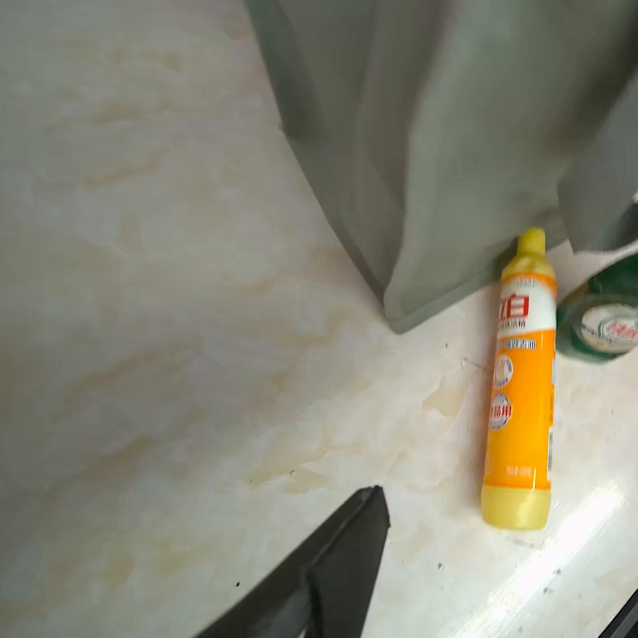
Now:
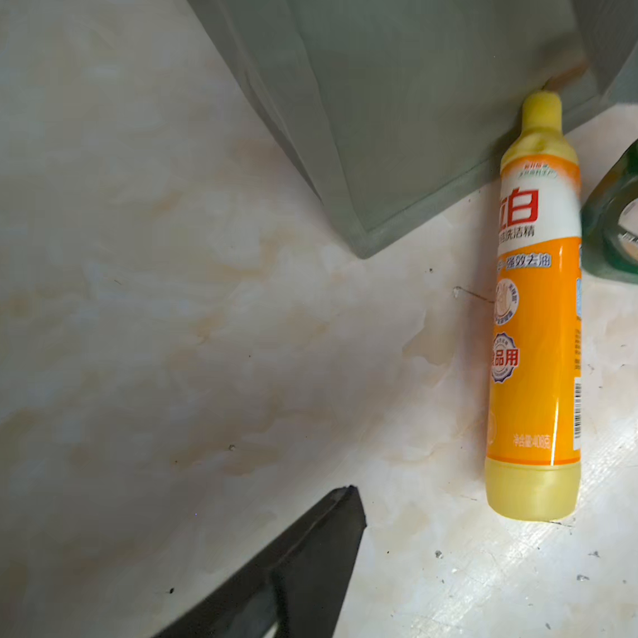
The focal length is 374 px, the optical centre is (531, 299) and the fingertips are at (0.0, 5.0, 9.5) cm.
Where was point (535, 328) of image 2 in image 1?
[524, 390]
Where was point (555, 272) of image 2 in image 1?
[538, 352]
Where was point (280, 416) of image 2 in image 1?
[330, 449]
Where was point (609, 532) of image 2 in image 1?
[569, 554]
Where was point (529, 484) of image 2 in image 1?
[516, 502]
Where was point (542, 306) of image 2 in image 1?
[529, 375]
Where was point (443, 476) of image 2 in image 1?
[447, 503]
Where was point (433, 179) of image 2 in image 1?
[455, 280]
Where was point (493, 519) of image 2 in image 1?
[482, 539]
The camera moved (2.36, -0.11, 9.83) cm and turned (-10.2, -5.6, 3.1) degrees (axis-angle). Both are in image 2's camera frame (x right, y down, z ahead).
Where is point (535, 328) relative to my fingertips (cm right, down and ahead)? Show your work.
Match in image 1: (524, 390)
Lens distortion: small
With the camera's turn undone = (524, 390) rotated by (10.2, 5.6, -3.1) degrees = (563, 321)
Parallax in x = 563 - 535 = 28 px
Pixels from centre = 563 - 531 = 32 px
Depth = (focal length × move right - pixels from centre × move ahead) / parallax = (374 × 2.36 - 32 × 9.83) / 28 = (882.64 - 314.56) / 28 = 568.08 / 28 = 20.3 cm
Right of the camera ≈ 0.2 cm
Down from the camera ≈ 1.4 cm
From the fingertips = (right, down, depth) - fingertips = (0.2, 1.4, 20.3) - (0.0, 5.0, 9.5) = (0.2, -3.6, 10.8) cm
Is that point where the fingertips would close? no
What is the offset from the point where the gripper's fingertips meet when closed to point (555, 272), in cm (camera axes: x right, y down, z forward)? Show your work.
Match in image 1: (538, 352)
Lens distortion: small
With the camera's turn undone = (538, 352) rotated by (10.2, 5.6, -3.1) degrees = (576, 284)
Parallax in x = 576 - 555 = 21 px
Pixels from centre = 576 - 531 = 45 px
Depth = (focal length × move right - pixels from centre × move ahead) / parallax = (374 × 2.36 - 45 × 9.83) / 21 = (882.64 - 442.35) / 21 = 440.29 / 21 = 21.0 cm
Right of the camera = (x - centre x) × depth / focal length = (555 - 531) × 21.0 / 374 = 1.3 cm
Down from the camera = (y - centre y) × depth / focal length = (272 - 299) × 21.0 / 374 = -1.5 cm
From the fingertips = (right, down, depth) - fingertips = (1.3, -1.5, 21.0) - (0.0, 5.0, 9.5) = (1.3, -6.5, 11.5) cm
Is that point where the fingertips would close? no
